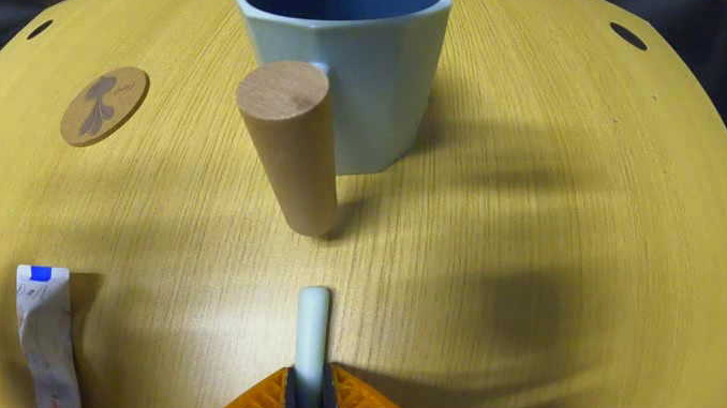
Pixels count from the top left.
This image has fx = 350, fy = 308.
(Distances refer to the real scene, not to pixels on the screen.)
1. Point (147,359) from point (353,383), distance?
about 0.103 meters
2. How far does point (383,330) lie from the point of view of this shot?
about 0.141 meters
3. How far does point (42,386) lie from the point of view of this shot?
about 0.086 meters
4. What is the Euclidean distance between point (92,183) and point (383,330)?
about 0.198 meters
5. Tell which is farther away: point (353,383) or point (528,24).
point (528,24)
